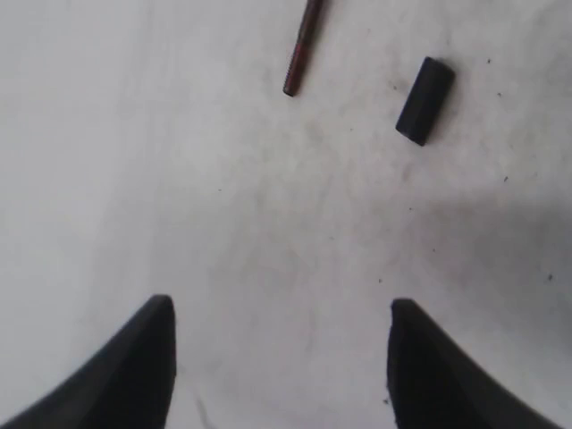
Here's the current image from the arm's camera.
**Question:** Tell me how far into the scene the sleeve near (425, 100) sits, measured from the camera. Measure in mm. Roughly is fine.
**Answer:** about 198 mm

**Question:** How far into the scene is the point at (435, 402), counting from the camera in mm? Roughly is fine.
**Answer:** about 93 mm

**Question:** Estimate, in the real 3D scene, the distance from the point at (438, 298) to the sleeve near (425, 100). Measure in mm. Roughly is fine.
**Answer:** about 93 mm

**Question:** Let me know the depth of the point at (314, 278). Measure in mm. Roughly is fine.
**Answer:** about 245 mm

